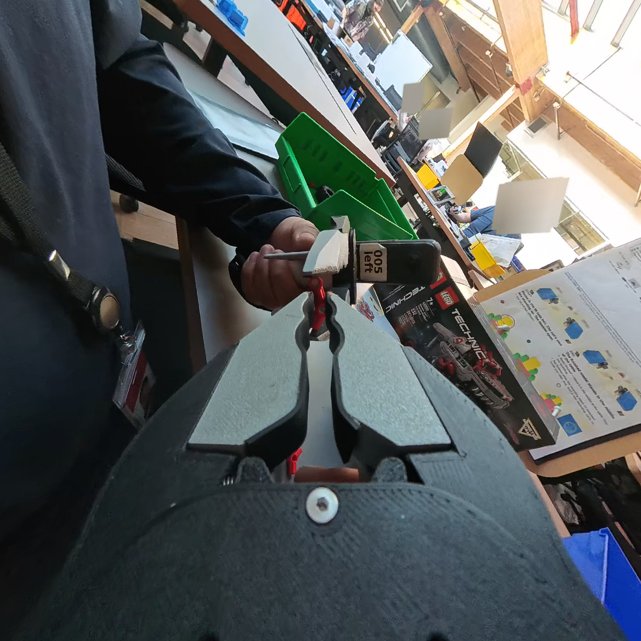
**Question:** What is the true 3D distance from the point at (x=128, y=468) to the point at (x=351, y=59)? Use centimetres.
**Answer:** 367.7

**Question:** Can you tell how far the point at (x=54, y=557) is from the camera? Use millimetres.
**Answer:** 182

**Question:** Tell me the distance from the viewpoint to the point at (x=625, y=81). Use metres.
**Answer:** 4.280

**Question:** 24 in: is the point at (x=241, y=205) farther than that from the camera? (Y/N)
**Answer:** N.

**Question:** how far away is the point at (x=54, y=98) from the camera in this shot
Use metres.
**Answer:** 0.140

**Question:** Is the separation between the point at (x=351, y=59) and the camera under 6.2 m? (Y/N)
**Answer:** Y.

